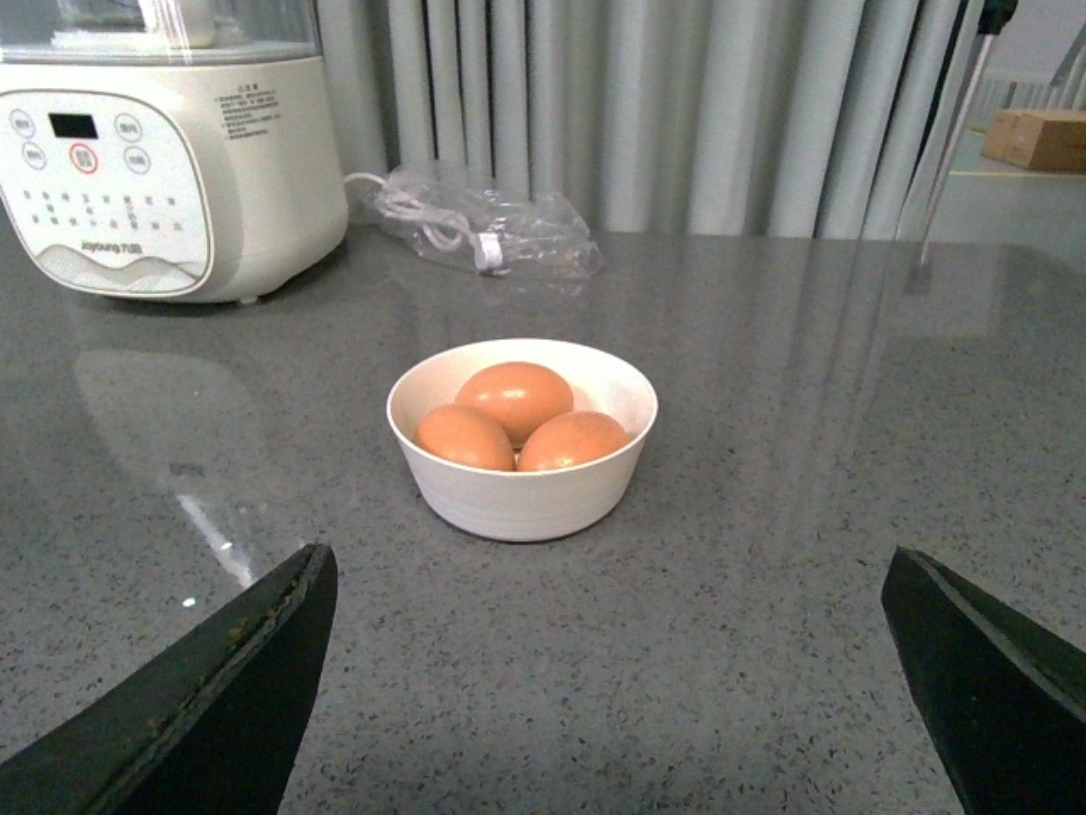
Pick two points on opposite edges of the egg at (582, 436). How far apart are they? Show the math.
Actual span ~ 4.4 cm
Edges: (522, 448), (624, 428)
Span in pixels = sqrt((624 - 522)**2 + (448 - 428)**2) = 104 px
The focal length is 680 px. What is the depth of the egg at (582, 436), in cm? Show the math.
Distance from the camera = focal length * actual span / span in pixels = 680 * 4.4 / 104 = 28.8 cm
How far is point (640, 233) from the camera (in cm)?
70.0
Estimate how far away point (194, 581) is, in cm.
26.5
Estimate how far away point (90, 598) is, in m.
0.257
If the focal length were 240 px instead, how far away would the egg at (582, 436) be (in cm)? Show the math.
Distance from the camera = focal length * actual span / span in pixels = 240 * 4.4 / 104 = 10.2 cm
